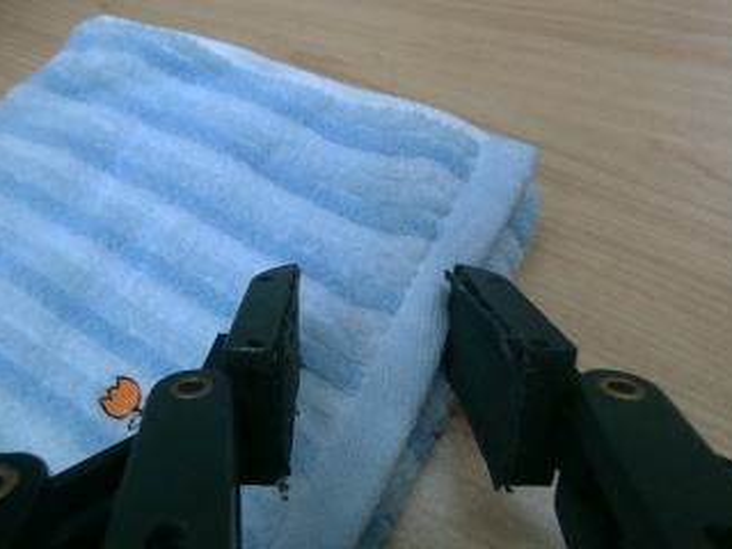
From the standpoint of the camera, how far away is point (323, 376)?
101mm

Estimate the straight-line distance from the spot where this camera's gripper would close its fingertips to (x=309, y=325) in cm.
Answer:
1.5

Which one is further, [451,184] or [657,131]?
[657,131]

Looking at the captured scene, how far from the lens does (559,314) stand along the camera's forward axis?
120 millimetres

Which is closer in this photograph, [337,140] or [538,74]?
[337,140]

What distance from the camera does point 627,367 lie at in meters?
0.113

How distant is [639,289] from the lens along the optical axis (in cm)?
12.2

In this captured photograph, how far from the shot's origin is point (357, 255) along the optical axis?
0.114m

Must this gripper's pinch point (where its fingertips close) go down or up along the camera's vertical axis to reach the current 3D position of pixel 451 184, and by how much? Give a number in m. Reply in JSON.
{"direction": "up", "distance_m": 0.026}

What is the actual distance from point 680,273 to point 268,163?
0.342 ft

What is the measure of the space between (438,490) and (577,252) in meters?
0.068

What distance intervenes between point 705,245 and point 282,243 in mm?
104

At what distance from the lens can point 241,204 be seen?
0.121 meters

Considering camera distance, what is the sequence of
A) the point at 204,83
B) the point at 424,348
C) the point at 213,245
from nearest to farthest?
the point at 424,348, the point at 213,245, the point at 204,83

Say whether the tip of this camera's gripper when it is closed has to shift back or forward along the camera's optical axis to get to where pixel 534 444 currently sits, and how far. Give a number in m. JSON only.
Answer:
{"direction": "back", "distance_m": 0.044}

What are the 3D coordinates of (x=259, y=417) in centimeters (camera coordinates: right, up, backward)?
(-1.5, -2.0, -6.8)

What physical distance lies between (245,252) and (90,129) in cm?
6.2

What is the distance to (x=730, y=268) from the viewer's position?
124mm

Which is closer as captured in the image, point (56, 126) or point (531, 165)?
point (531, 165)

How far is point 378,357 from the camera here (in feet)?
0.316

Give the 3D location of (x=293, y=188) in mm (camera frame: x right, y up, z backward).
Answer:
(-18, 21, -123)

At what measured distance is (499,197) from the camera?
0.359 ft

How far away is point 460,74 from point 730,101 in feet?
0.253

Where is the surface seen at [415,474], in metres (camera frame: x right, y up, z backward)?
(0.010, -0.041, -0.101)

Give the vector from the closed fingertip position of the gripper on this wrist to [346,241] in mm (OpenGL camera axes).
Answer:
(-6, 14, -4)

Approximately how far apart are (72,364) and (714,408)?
0.137 meters

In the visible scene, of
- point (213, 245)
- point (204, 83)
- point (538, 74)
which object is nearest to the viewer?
point (213, 245)
